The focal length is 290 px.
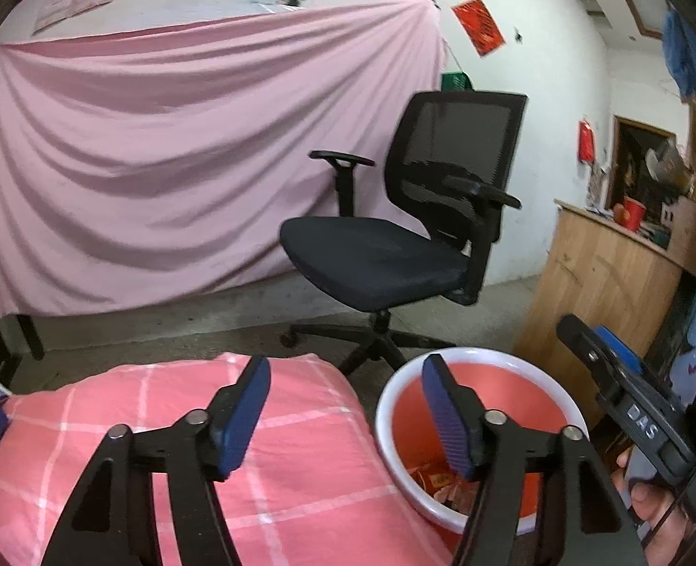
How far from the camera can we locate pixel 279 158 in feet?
2.879

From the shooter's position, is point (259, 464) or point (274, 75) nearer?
point (259, 464)

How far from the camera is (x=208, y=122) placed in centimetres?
71.7

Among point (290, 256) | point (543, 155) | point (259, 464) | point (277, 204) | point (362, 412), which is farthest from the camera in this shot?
point (543, 155)

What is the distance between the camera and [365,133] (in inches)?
36.94

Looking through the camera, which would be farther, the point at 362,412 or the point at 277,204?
the point at 277,204

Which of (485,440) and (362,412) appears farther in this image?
(362,412)

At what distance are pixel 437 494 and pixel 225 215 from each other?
939 millimetres

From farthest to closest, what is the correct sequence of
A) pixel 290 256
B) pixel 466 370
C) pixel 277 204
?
pixel 277 204 → pixel 290 256 → pixel 466 370

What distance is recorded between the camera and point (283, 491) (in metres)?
0.172

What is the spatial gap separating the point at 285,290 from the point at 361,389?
1.673 feet

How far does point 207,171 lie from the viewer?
0.779 m

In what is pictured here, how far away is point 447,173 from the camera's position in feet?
2.500

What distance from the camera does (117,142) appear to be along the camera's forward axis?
1.929ft

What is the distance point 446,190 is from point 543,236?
172.9cm

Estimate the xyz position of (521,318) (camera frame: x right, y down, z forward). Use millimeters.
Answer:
(1017, 205, 1461)

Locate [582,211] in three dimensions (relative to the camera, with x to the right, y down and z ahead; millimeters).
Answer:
(592, -182, 531)

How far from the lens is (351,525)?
5.92 inches

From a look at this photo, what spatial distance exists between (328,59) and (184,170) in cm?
62.0

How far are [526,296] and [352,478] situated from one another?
77.80 inches

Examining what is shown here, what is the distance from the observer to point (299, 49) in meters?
0.722

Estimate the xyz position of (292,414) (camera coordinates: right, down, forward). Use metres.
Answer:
(-0.053, 0.126, 0.253)

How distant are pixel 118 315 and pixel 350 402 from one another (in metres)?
1.066
